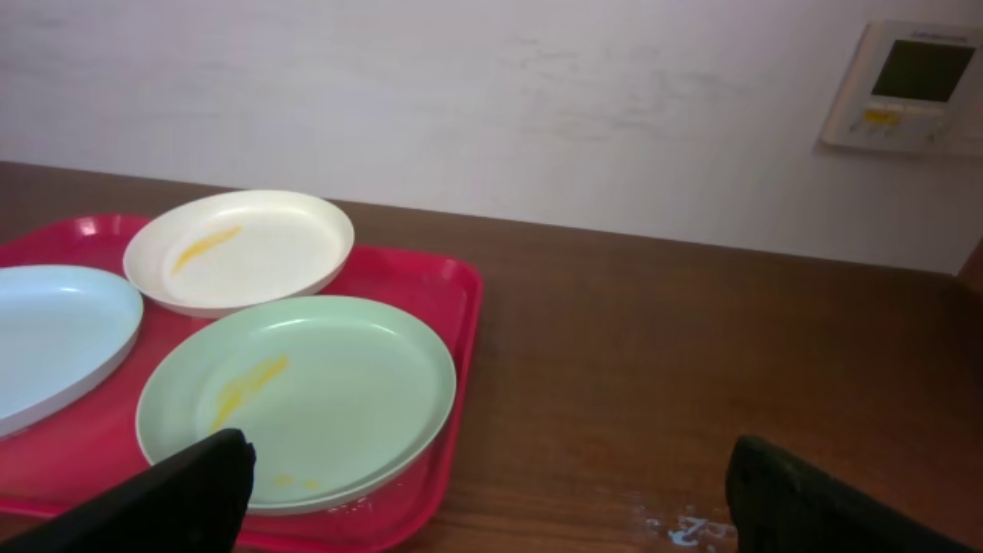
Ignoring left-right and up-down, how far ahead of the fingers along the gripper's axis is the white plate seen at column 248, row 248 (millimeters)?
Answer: Roughly 366 mm ahead of the tips.
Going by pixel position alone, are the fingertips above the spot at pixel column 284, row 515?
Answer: Yes.
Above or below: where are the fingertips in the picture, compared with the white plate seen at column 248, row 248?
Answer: The fingertips appear below the white plate seen at column 248, row 248 in the picture.
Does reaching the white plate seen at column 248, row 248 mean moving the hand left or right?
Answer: From what I can see, left.
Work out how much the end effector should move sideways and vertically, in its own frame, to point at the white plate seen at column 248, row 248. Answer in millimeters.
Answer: Move 230 mm left and 102 mm down.
